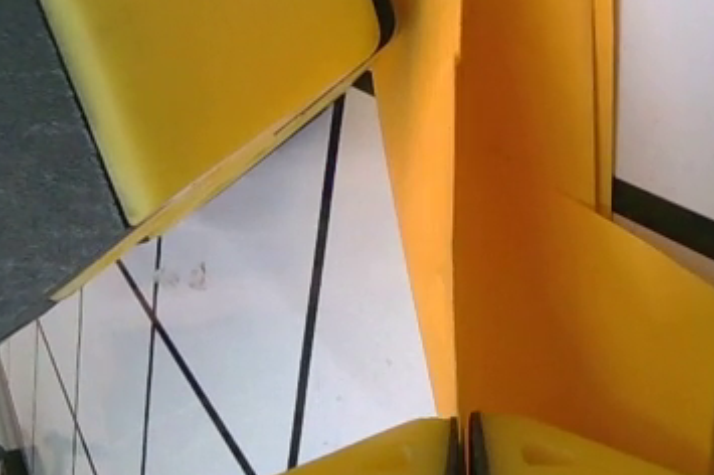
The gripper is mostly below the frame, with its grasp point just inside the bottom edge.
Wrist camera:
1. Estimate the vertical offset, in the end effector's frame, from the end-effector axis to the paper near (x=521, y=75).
3.7 cm up
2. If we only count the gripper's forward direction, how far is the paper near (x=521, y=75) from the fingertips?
2.7 cm
